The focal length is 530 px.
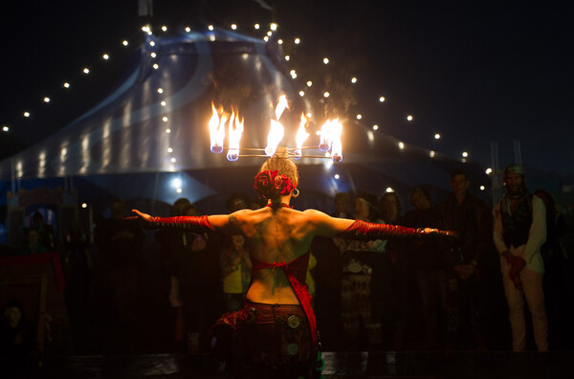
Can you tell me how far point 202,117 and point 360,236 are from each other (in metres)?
11.1

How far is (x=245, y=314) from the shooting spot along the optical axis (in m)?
2.56

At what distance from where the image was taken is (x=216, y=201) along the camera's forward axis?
42.8 ft

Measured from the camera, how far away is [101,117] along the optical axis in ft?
44.9

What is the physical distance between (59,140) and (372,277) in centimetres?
1071

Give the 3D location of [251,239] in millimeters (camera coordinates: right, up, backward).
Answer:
(-179, -251, -2648)

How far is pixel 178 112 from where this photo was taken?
44.3 ft

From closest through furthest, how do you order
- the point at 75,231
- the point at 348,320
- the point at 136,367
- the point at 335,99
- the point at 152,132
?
1. the point at 136,367
2. the point at 348,320
3. the point at 75,231
4. the point at 335,99
5. the point at 152,132

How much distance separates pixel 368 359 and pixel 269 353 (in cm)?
167

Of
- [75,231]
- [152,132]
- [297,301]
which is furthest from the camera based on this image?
[152,132]

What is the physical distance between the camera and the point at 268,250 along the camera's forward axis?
2.61m

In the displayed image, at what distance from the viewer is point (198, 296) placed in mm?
4895

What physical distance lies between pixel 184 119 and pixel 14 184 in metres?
4.25

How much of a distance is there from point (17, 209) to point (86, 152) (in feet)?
8.31

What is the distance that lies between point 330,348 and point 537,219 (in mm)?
2131

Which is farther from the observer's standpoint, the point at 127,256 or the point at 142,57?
the point at 142,57

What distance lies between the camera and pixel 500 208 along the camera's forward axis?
4496 millimetres

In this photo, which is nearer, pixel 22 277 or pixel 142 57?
pixel 22 277

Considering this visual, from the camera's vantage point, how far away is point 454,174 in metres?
4.67

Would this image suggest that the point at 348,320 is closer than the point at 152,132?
Yes

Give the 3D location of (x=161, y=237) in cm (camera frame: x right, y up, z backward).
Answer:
(-130, -50, -546)

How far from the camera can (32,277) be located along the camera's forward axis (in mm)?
4535

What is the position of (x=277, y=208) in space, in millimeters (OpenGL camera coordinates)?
(-46, -94, -2684)
